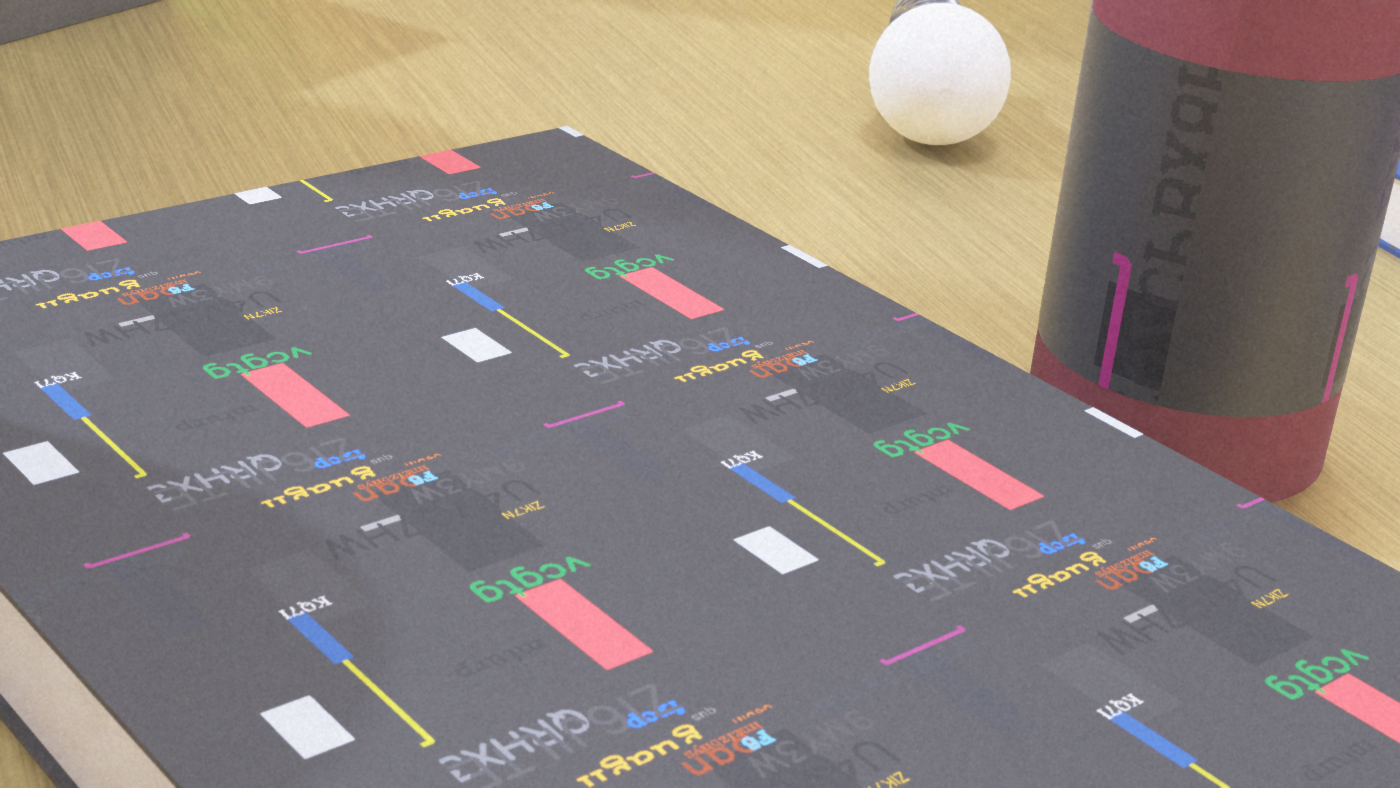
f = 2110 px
Q: Please compute the straight-line distance between pixel [85, 421] and the bulb at [939, 72].
A: About 8.1 inches
Q: Looking at this photo, is pixel [85, 421] farther from the camera than the bulb at [939, 72]?
A: No
Q: Please estimate how far pixel [535, 175] lies from pixel [267, 656].
A: About 5.6 inches
Q: Does pixel [267, 656] appear closer to the camera than pixel [1347, 349] in this picture?
A: Yes
Q: Which is at a greater distance from the camera, pixel [1105, 555] or pixel [535, 175]?
A: Pixel [535, 175]
Q: how far between pixel [933, 586] and pixel [220, 529]
A: About 3.2 inches
Q: Compute the depth of pixel [220, 529] in camera coordinates.
A: About 9.5 inches
